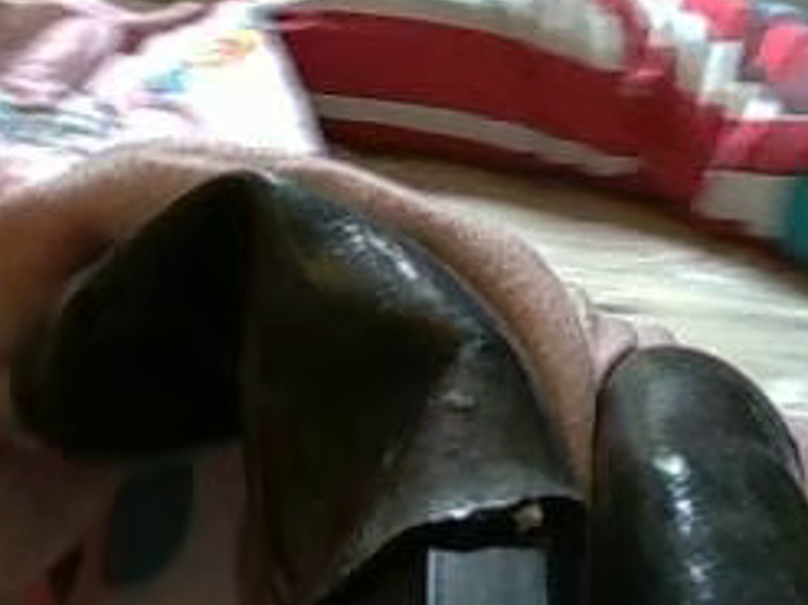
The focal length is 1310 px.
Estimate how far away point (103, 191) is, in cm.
10.1
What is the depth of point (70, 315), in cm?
9.3
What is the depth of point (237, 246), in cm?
8.7
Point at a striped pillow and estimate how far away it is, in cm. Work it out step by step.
Pixel: (747, 112)
Opposite edges: (709, 226), (779, 4)
Apparent size = sqrt((779 - 709)^2 + (226 - 4)^2) = 233 px
Real size ≈ 21.2 cm
Distance from the camera = focal length * real size / apparent size = 1310 * 21.2 / 233 = 119.2 cm
